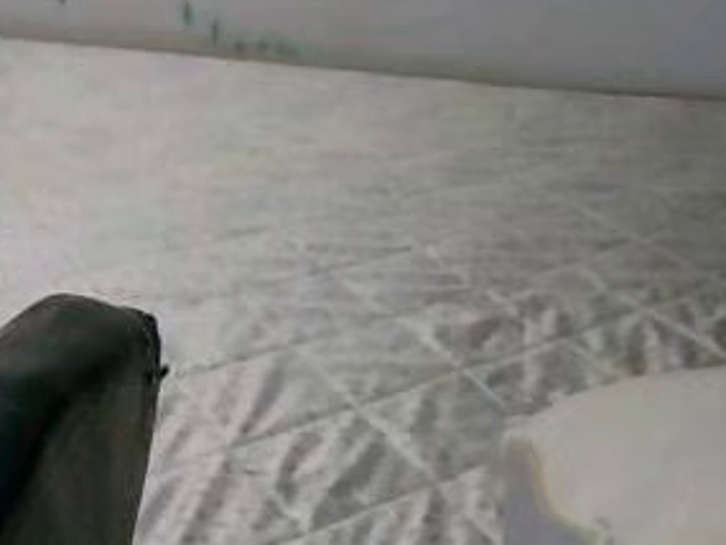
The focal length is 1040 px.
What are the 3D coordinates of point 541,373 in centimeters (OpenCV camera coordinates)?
(13.5, 7.6, 77.5)

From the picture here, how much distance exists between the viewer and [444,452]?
69.8 cm

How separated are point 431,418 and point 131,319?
0.640 meters

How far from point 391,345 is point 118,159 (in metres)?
0.447

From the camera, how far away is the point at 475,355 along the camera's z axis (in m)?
0.795

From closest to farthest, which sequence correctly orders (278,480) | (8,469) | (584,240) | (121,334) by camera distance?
(8,469) < (121,334) < (278,480) < (584,240)

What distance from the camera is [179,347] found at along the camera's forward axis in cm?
80.0

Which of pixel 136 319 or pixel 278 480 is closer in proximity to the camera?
pixel 136 319

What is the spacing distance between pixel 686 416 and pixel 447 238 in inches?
18.01

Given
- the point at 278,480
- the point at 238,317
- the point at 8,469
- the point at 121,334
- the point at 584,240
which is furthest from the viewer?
the point at 584,240

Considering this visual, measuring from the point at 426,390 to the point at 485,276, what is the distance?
0.570 ft

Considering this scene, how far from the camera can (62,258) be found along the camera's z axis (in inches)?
36.23

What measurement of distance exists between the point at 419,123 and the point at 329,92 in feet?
0.464

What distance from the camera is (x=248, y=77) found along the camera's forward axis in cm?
133.0

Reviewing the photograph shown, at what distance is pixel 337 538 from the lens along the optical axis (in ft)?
2.059

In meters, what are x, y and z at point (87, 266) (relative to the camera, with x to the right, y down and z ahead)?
(-0.237, -0.005, 0.907)

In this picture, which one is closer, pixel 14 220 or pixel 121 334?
pixel 121 334

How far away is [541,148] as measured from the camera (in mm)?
1131

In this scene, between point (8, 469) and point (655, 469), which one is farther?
point (655, 469)

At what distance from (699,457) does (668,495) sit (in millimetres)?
29

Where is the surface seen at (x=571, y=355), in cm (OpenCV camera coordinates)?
(16.2, 6.4, 79.5)

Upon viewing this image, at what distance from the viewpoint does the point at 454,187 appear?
1.047m

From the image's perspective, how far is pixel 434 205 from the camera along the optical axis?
101.3 cm
